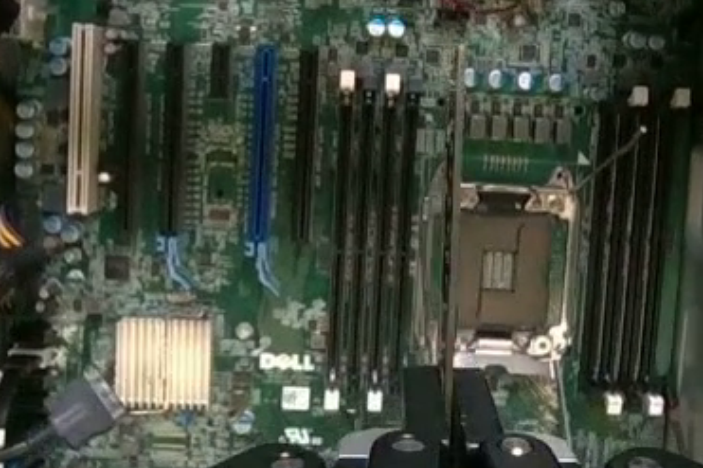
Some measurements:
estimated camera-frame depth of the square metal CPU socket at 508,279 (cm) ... 37
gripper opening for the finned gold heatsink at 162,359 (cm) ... 5
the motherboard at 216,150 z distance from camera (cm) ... 35
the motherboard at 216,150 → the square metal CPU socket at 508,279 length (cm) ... 15
